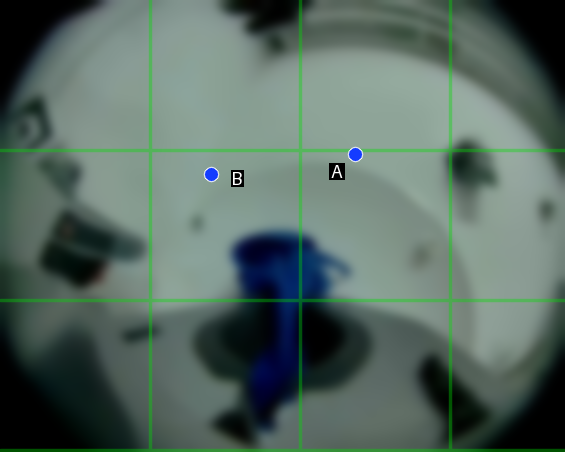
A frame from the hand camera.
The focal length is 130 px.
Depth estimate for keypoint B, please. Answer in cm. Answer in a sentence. Its depth is about 56.3 cm.
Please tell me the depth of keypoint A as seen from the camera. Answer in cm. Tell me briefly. About 36.9 cm from the camera.
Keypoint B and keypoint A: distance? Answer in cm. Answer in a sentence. I'd say 59.9 cm.
